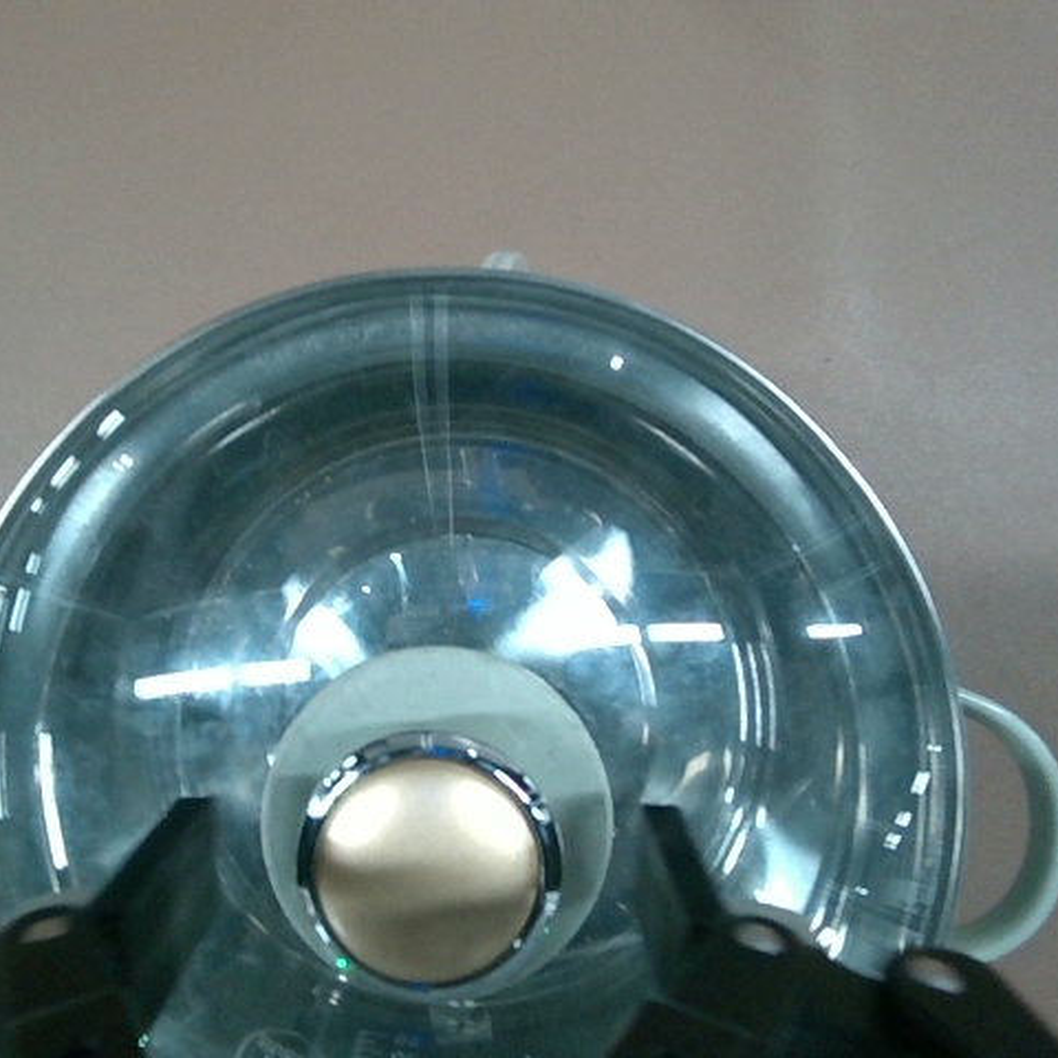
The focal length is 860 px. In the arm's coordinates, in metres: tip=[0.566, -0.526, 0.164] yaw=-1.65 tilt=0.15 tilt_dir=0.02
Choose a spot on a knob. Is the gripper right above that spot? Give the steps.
Knob: pixel (428, 858)
Where the gripper would land: (427, 861)
Gap right in the image ≈ 0.003 m
Gap up in the image ≈ 0.008 m
Image right, in the arm's axes = (cos(yaw), sin(yaw)) = (cos(-1.65), sin(-1.65)) = (-0.079, -0.997)
Image up, in the arm's axes = (-sin(yaw), cos(yaw)) = (0.997, -0.079)
Move = gap right × image right + gap up × image up = 0.003 × (-0.079, -0.997) + 0.008 × (0.997, -0.079) = (0.008, -0.004) m
Goal = tip + move = (0.566, -0.526) + (0.008, -0.004) = (0.574, -0.530) m
Distance to move = √(0.008² + (-0.004)²) = 0.009 m
Lined up (within 0.02 m)? 0.009 < 0.02, so yes
